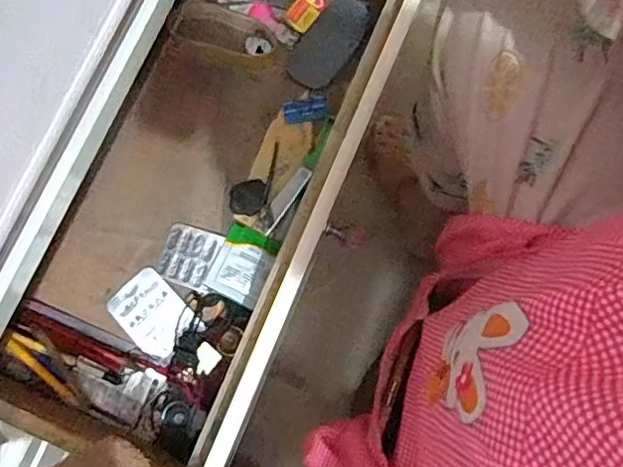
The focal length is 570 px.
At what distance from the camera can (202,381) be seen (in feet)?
1.558

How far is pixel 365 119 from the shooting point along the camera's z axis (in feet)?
1.554

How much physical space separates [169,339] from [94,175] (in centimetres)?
17.1

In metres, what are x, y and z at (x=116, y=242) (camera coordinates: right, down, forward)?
(-0.182, 0.008, 0.521)

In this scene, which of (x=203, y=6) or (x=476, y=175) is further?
(x=203, y=6)

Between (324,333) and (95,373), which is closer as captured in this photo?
(95,373)

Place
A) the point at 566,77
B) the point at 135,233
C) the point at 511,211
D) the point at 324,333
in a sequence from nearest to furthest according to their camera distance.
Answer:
1. the point at 566,77
2. the point at 511,211
3. the point at 135,233
4. the point at 324,333

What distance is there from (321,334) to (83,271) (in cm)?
39.2

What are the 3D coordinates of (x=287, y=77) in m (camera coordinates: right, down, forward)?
(-0.024, -0.152, 0.547)

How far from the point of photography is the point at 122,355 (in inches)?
19.40

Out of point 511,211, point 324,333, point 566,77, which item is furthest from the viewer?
point 324,333

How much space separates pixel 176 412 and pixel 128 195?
0.203 m

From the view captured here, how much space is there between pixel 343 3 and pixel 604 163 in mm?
283

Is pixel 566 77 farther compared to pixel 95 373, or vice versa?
pixel 95 373

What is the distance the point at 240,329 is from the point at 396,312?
35.5 cm

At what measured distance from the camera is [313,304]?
32.45 inches

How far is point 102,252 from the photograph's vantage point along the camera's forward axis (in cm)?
51.9

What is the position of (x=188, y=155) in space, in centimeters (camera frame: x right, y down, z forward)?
(-11.9, -7.5, 53.6)

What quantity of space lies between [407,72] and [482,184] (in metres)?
0.405

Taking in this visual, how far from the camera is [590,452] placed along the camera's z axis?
0.190 metres

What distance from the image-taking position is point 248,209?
0.529 m

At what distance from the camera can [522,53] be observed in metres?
0.423

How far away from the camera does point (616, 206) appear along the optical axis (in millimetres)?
433
